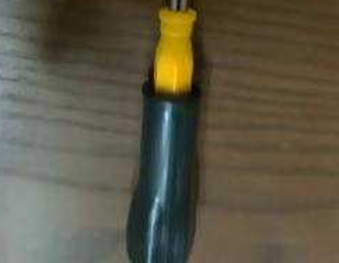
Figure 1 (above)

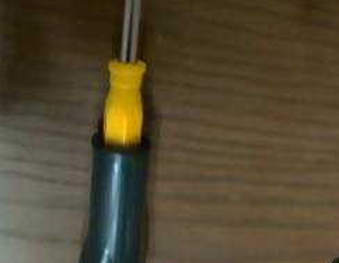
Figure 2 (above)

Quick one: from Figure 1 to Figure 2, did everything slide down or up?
down
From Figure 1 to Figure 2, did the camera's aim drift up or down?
up
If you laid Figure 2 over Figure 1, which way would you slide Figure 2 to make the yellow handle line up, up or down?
up
